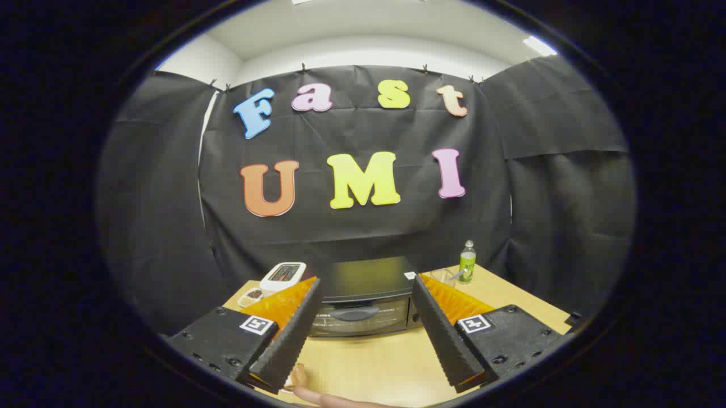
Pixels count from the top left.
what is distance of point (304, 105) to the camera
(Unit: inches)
33.3in
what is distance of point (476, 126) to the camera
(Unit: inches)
36.5in
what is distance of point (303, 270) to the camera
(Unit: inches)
22.5in
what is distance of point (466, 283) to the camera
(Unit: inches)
23.0in
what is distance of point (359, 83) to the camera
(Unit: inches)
34.9in
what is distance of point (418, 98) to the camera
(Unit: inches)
36.9in
